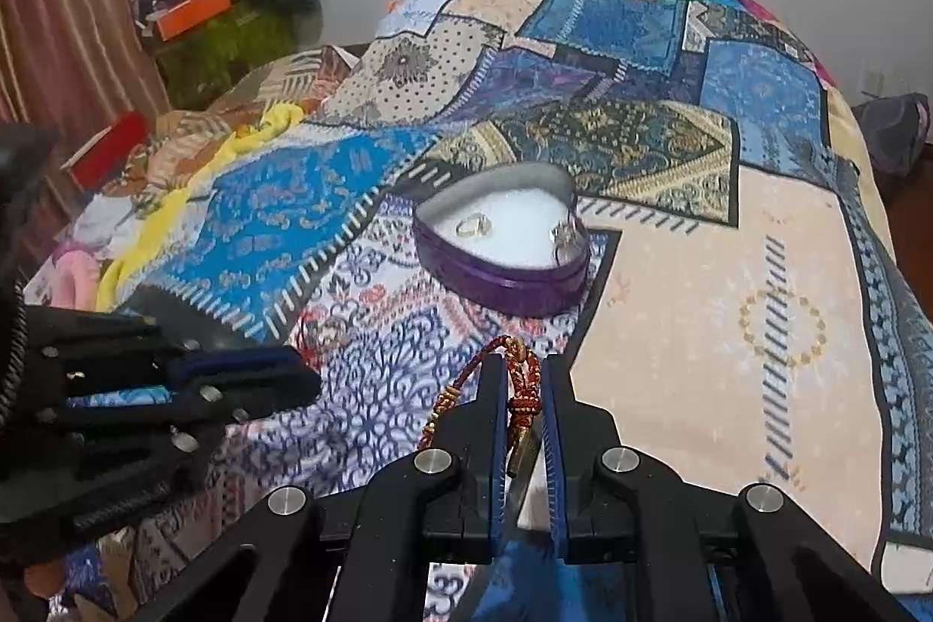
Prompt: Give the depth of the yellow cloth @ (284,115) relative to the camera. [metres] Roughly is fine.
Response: 0.68 m.

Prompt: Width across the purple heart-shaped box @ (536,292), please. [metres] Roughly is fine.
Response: 0.09 m.

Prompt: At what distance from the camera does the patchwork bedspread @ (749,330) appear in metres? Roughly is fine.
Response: 0.22 m.

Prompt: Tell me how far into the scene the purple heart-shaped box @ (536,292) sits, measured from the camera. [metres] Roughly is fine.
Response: 0.23 m.

